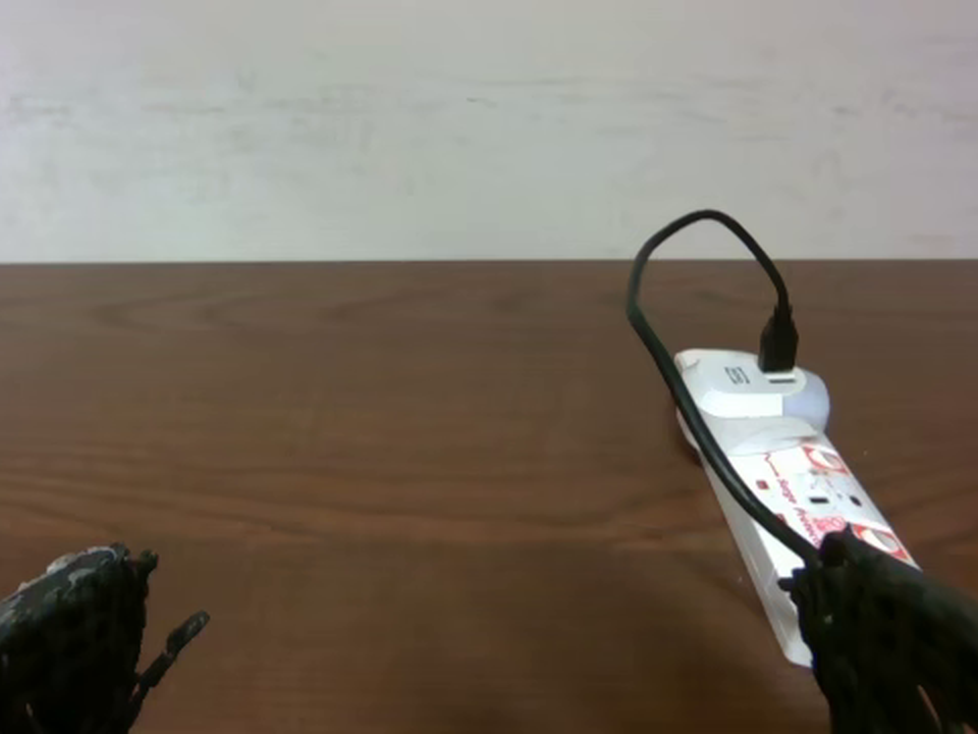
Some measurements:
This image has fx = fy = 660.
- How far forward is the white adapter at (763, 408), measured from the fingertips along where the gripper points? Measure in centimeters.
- 22.1 cm
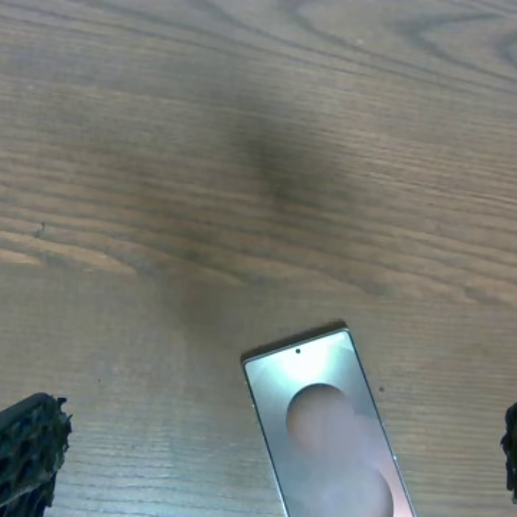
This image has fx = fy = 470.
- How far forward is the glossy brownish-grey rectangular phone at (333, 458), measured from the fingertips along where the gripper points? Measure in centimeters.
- 13.6 cm
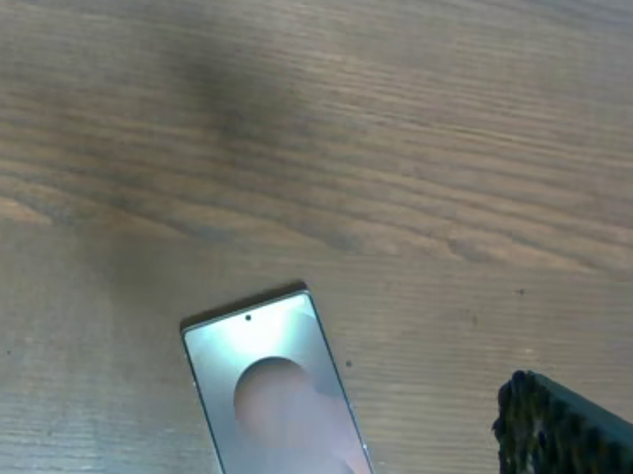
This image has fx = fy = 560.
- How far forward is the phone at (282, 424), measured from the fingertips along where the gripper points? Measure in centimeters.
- 14.3 cm
